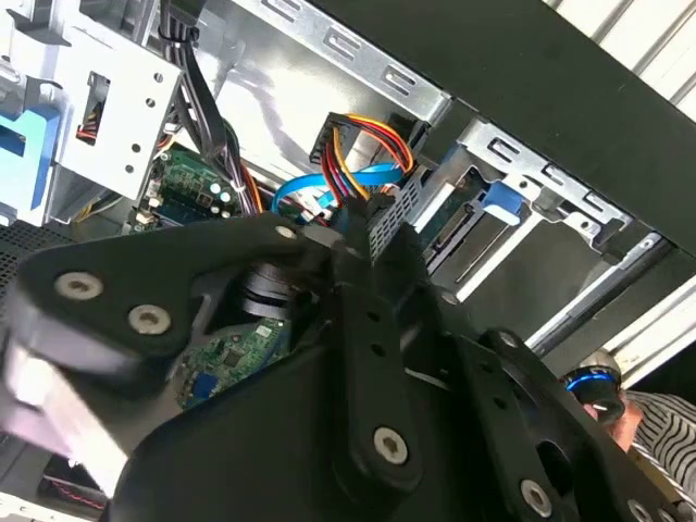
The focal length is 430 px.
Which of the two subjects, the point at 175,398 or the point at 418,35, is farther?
the point at 418,35

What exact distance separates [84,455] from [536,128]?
15.5 centimetres

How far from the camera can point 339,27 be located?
0.14 m

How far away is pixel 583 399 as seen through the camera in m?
0.42

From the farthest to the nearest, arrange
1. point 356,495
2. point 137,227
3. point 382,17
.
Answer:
point 137,227 > point 382,17 > point 356,495

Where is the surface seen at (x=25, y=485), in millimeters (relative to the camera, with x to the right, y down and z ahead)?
(-240, 170, 319)

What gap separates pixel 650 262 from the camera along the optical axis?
0.594 ft

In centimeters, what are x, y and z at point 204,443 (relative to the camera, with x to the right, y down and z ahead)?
(-1.9, 2.5, 5.9)

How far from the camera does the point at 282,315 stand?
0.11 meters

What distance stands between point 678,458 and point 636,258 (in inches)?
27.59

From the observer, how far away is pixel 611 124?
0.15m

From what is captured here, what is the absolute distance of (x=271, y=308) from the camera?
10.7cm

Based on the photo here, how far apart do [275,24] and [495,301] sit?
0.725 feet

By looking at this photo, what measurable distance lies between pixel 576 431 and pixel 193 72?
19.1cm

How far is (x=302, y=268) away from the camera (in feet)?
0.38

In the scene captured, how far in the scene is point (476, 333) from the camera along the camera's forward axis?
11.7cm

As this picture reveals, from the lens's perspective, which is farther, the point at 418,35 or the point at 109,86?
the point at 109,86

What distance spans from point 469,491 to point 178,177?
0.32 metres

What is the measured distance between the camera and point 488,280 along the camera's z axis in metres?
0.31

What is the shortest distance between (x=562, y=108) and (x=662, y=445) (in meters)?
0.79

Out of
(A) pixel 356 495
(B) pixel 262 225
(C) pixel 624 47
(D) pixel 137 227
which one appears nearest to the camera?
(A) pixel 356 495

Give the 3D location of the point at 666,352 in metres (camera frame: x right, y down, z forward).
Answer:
(0.336, 0.099, 0.447)
